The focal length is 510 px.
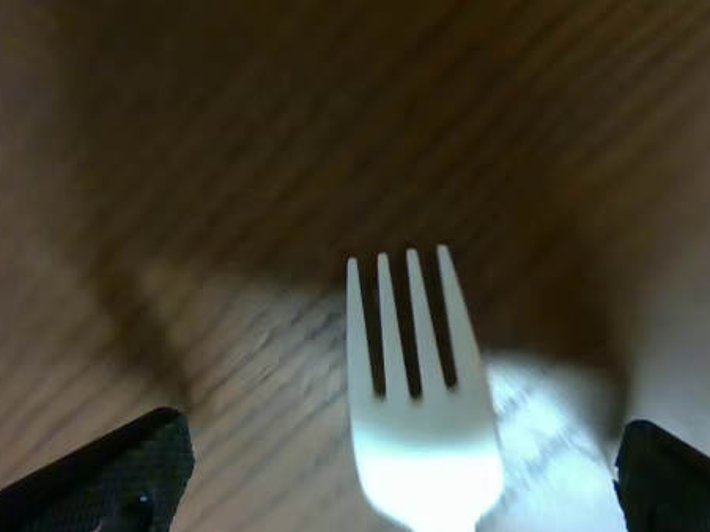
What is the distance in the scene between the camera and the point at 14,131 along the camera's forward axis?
0.293 feet

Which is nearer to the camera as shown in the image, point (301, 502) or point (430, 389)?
point (430, 389)

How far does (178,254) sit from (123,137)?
21 mm

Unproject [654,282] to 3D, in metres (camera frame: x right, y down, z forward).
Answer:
(0.051, 0.003, 0.083)

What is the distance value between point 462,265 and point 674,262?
3.6 centimetres

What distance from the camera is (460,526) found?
99 mm

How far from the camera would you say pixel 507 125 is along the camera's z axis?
0.08 meters

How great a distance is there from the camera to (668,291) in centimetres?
8.4

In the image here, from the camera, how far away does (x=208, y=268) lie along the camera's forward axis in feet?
0.31

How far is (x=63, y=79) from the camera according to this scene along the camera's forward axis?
0.09 meters

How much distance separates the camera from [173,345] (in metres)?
0.10

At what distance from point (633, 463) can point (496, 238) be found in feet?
0.15

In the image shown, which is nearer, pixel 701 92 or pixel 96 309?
pixel 701 92

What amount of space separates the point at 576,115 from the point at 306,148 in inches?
1.69

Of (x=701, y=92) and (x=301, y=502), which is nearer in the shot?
(x=701, y=92)

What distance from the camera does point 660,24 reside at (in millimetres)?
70

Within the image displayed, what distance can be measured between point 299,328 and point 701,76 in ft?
0.25

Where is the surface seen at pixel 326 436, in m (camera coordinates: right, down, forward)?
(-0.005, 0.034, 0.103)

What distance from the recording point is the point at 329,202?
0.09 meters

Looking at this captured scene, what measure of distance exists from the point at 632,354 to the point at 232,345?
0.07 meters

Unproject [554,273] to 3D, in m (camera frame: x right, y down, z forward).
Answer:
(0.034, 0.001, 0.085)
